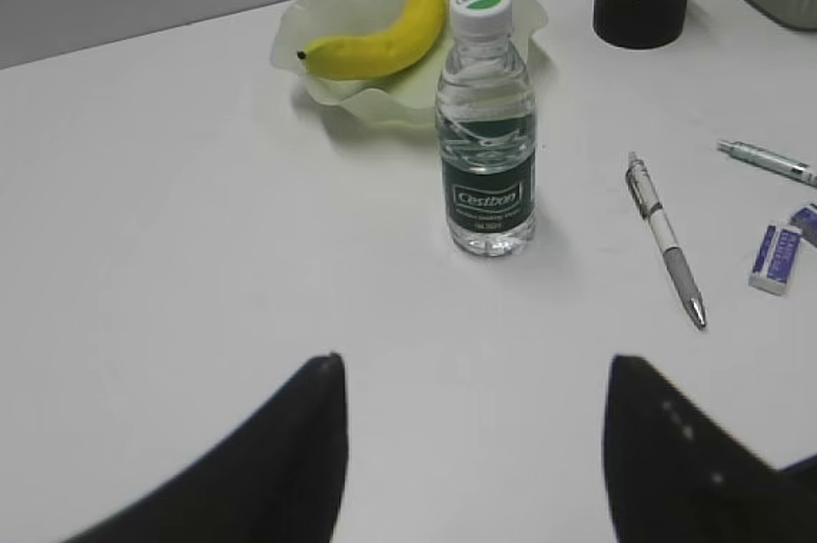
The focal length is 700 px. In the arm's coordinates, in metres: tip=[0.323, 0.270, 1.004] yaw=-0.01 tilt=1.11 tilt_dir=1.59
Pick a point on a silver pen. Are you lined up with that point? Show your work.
Silver pen: at (637, 175)
Where the gripper would land if lowered straight down: below the image
Error right in the image ≈ 0.108 m
Error up in the image ≈ 0.300 m
Image right, in the arm's axes = (cos(yaw), sin(yaw)) = (cos(-0.01), sin(-0.01)) = (1.000, -0.010)
Image up, in the arm's axes = (-sin(yaw), cos(yaw)) = (0.010, 1.000)
Move = error right × image right + error up × image up = 0.108 × (1.000, -0.010) + 0.300 × (0.010, 1.000) = (0.111, 0.299) m
Goal = tip + move = (0.323, 0.270) + (0.111, 0.299) = (0.434, 0.569) m
Length of the move = √(0.111² + 0.299²) = 0.319 m
Lined up (within 0.02 m)? 0.319 ≥ 0.02, so no
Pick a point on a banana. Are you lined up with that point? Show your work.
Banana: at (341, 57)
Where the gripper would land if lowered straight down: below the image
Error right in the image ≈ -0.103 m
Error up in the image ≈ 0.383 m
Image right, in the arm's axes = (cos(yaw), sin(yaw)) = (cos(-0.01), sin(-0.01)) = (1.000, -0.010)
Image up, in the arm's axes = (-sin(yaw), cos(yaw)) = (0.010, 1.000)
Move = error right × image right + error up × image up = -0.103 × (1.000, -0.010) + 0.383 × (0.010, 1.000) = (-0.099, 0.384) m
Goal = tip + move = (0.323, 0.270) + (-0.099, 0.384) = (0.224, 0.654) m
Length of the move = √((-0.099)² + 0.384²) = 0.397 m
Lined up (within 0.02 m)? 0.397 ≥ 0.02, so no
